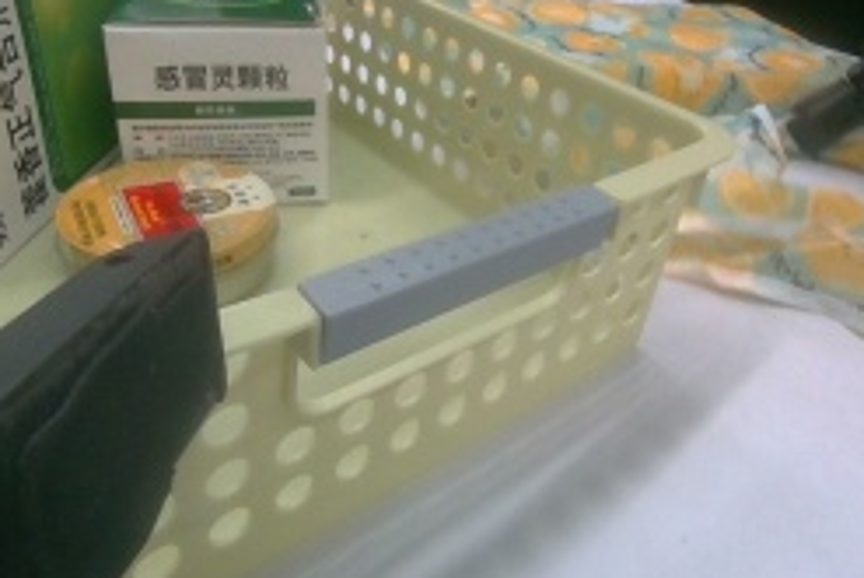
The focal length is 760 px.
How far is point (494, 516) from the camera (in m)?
0.199
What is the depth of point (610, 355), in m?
0.250
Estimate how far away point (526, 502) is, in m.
0.204
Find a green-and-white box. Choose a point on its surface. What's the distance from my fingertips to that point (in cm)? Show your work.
Where the fingertips would meet: at (565, 257), depth ~ 11.4 cm
Green-and-white box: at (215, 36), depth ~ 27.0 cm
Ahead = object depth - fingertip depth = 27.0 - 11.4 = 15.6 cm
Right of the fingertips ~ -11.1 cm
Down from the fingertips ~ -6.8 cm
Distance = sqrt(ahead**2 + right**2 + down**2) = sqrt(15.6**2 + (-11.1)**2 + (-6.8)**2) = 20.3 cm
